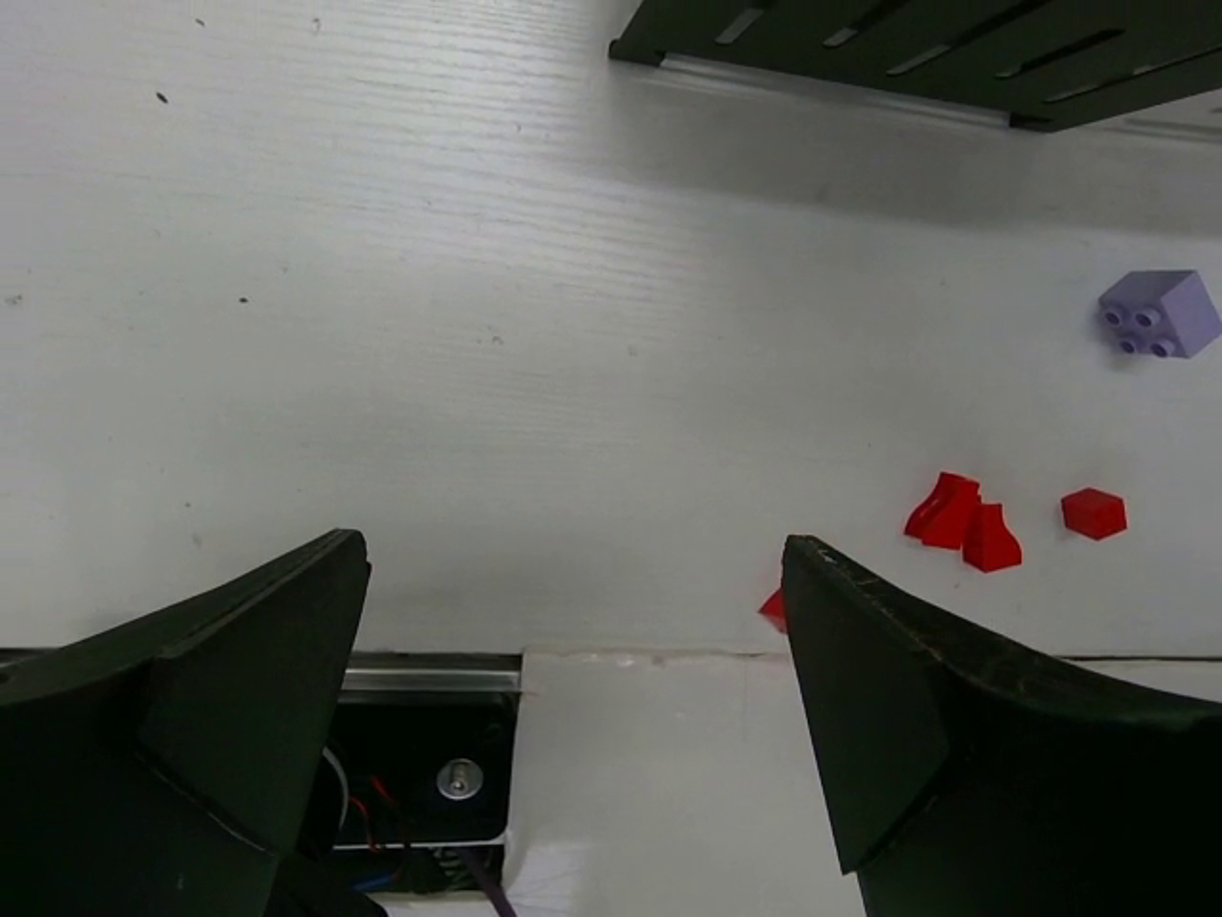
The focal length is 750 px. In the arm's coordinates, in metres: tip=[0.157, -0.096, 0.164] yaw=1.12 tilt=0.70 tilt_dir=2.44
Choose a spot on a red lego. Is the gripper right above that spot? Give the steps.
Red lego: pixel (1093, 514)
Spot straight below the gripper: (506, 425)
Error right in the image ~ 0.262 m
Error up in the image ~ -0.045 m
Image right, in the arm's axes = (cos(yaw), sin(yaw)) = (cos(1.12), sin(1.12)) = (0.436, 0.900)
Image up, in the arm's axes = (-sin(yaw), cos(yaw)) = (-0.900, 0.436)
Move = error right * image right + error up * image up = 0.262 * (0.436, 0.900) + (-0.045) * (-0.900, 0.436) = (0.155, 0.216) m
Goal = tip + move = (0.157, -0.096) + (0.155, 0.216) = (0.312, 0.120) m
Distance to move = sqrt(0.155**2 + 0.216**2) = 0.266 m
Lined up (within 0.02 m)? 0.266 >= 0.02, so no
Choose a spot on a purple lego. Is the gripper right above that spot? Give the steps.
Purple lego: pixel (1159, 314)
Spot straight below the gripper: (506, 425)
Error right in the image ~ 0.265 m
Error up in the image ~ 0.045 m
Image right, in the arm's axes = (cos(yaw), sin(yaw)) = (cos(1.12), sin(1.12)) = (0.436, 0.900)
Image up, in the arm's axes = (-sin(yaw), cos(yaw)) = (-0.900, 0.436)
Move = error right * image right + error up * image up = 0.265 * (0.436, 0.900) + 0.045 * (-0.900, 0.436) = (0.075, 0.258) m
Goal = tip + move = (0.157, -0.096) + (0.075, 0.258) = (0.232, 0.162) m
Distance to move = sqrt(0.075**2 + 0.258**2) = 0.269 m
Lined up (within 0.02 m)? 0.269 >= 0.02, so no
